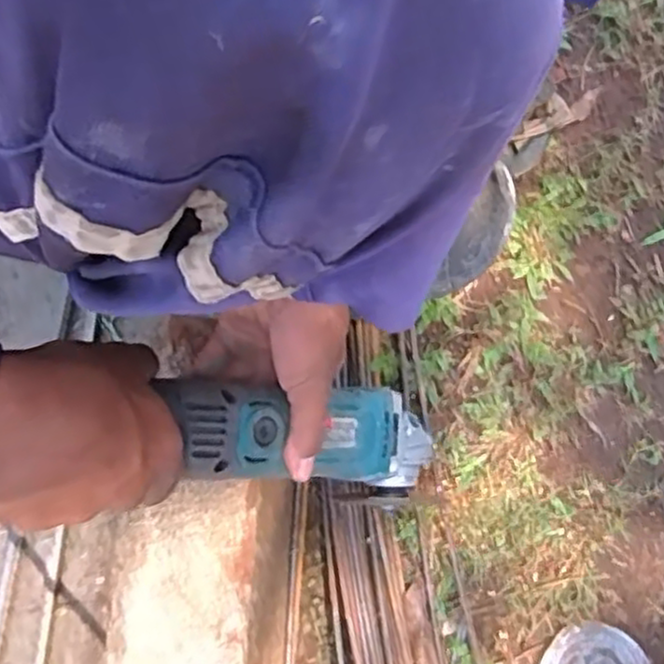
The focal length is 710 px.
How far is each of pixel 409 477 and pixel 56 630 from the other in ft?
0.969

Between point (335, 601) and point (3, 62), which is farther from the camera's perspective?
point (335, 601)

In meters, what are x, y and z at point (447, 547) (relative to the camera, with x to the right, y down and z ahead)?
(0.101, 0.175, 0.587)

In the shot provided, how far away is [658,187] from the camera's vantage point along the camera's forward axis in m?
0.646

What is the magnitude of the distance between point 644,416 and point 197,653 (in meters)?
0.397

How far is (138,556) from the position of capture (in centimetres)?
51.1

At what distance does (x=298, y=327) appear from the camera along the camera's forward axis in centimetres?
42.5

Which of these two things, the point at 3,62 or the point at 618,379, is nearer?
the point at 3,62

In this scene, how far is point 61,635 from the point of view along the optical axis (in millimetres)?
609

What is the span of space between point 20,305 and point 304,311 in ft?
1.256

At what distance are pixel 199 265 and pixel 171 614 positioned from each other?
0.395 m

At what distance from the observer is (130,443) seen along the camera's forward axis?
35.5 centimetres

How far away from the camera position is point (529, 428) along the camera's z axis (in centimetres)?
61.3

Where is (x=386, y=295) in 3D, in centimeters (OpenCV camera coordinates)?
(3.0, -1.9, 34.9)

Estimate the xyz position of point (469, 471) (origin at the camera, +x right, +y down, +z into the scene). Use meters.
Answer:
(0.125, 0.118, 0.611)

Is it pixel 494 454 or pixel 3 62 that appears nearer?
pixel 3 62

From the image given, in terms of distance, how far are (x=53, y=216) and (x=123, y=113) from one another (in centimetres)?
3.2

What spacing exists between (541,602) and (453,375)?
0.202 meters

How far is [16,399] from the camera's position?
312 millimetres

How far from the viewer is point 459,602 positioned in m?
0.584

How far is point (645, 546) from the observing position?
0.574 metres
